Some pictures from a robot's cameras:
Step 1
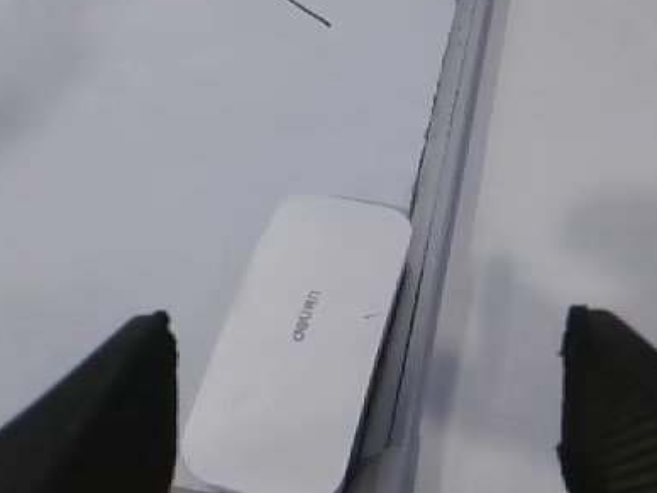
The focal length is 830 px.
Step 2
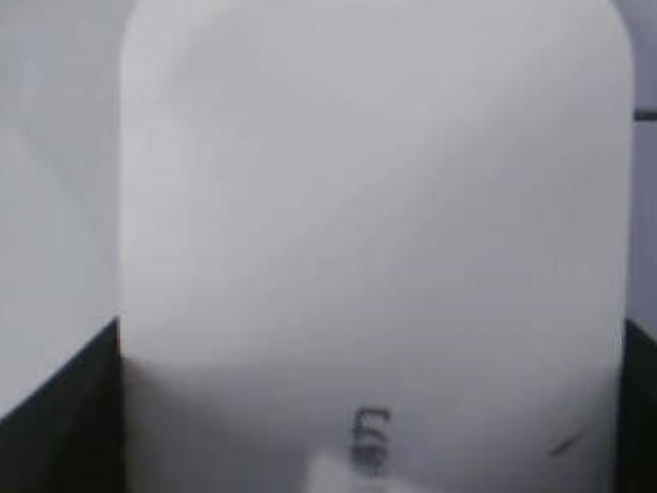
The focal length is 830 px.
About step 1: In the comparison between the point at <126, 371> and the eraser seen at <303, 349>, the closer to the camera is the point at <126, 371>.
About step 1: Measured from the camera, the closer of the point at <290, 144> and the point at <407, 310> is the point at <407, 310>.
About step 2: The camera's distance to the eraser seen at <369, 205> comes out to 10.1 cm.
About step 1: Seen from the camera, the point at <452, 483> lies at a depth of 32.8 cm.
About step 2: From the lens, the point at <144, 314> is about 10.5 cm away.
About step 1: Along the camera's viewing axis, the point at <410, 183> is 40.6 cm out.
